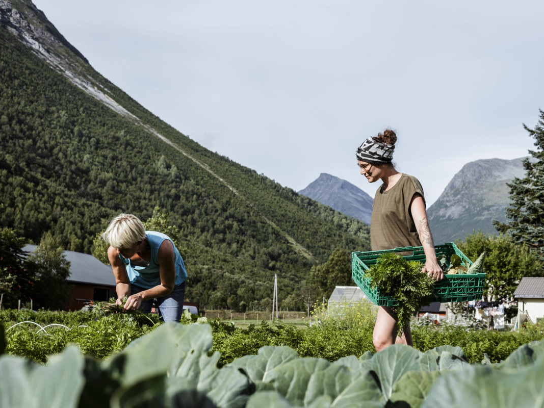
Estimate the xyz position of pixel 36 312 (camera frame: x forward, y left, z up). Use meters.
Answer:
(15.42, 7.86, -3.62)

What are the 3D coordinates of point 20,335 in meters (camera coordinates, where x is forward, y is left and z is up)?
(3.14, 1.71, -0.89)

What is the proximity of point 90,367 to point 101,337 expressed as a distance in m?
2.64

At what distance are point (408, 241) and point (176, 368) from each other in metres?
2.88

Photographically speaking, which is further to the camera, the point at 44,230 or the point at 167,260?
the point at 44,230

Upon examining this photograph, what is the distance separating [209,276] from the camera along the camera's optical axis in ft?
256

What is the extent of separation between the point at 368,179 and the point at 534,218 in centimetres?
3167

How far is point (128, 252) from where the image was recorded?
3.82 metres

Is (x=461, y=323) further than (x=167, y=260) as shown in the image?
Yes

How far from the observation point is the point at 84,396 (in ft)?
1.75

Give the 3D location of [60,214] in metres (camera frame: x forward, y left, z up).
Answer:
(77.05, 35.23, -1.84)

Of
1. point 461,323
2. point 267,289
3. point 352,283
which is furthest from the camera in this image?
point 267,289

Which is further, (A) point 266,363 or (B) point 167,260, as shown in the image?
(B) point 167,260

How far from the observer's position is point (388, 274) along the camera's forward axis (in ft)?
9.49

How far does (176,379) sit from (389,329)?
268 centimetres

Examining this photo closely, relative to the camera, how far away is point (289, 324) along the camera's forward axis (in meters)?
5.83

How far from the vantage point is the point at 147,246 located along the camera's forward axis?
3919mm

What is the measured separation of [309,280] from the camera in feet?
208

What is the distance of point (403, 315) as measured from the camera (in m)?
2.98

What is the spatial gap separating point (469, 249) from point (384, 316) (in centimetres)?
2788

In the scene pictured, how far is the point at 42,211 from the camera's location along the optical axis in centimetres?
7257

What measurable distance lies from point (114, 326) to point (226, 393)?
2.63m

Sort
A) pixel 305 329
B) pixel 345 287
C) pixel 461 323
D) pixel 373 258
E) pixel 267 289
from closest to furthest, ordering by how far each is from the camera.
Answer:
pixel 373 258 < pixel 305 329 < pixel 461 323 < pixel 345 287 < pixel 267 289
